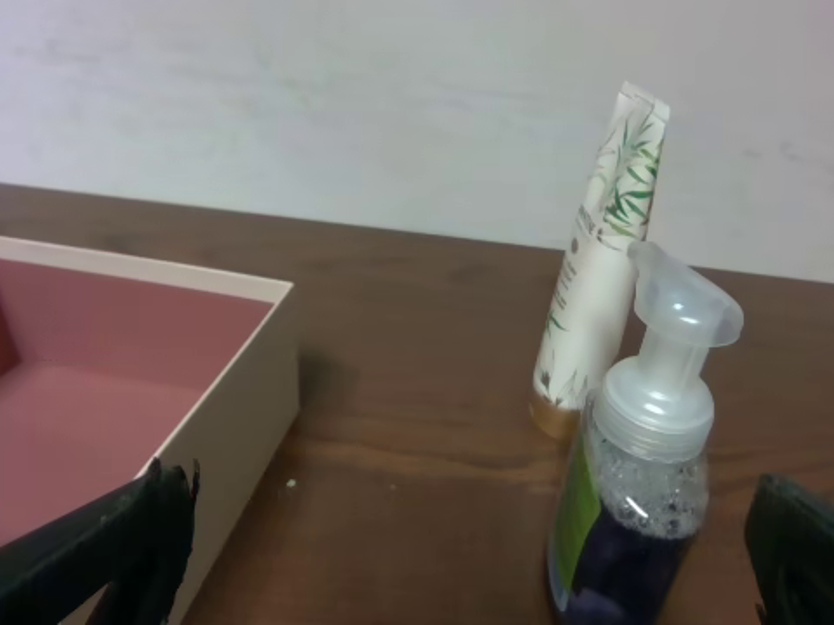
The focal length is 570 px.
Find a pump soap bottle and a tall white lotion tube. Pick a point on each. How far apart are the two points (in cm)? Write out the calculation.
Pump soap bottle: at (633, 502), depth ≈ 19.1 cm
Tall white lotion tube: at (586, 320), depth ≈ 31.4 cm
Difference across the image ≈ 6.0 cm
Depth difference = 31.4 - 19.1 = 12.3 cm
Distance = √(difference across the image² + depth difference²) = √(6.0² + 12.3²) = 13.7 cm
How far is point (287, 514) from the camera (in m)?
0.288
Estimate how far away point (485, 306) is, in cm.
49.2
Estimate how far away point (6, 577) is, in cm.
6.1
